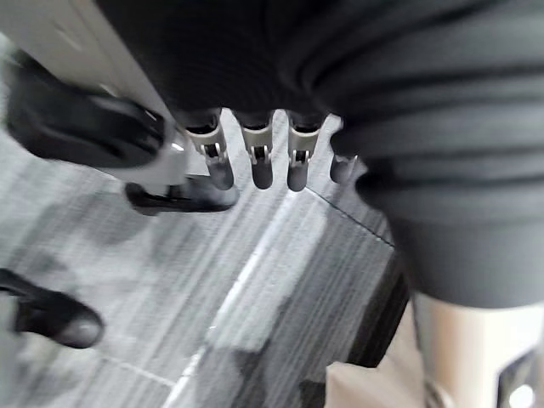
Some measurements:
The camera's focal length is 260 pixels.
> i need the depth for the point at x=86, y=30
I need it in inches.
4.1 in
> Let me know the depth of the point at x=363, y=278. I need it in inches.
20.6 in
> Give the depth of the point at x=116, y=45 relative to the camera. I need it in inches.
4.4 in
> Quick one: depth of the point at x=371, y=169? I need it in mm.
63 mm
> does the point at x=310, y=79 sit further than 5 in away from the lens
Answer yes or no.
no
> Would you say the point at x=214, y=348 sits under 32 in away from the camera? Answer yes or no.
yes
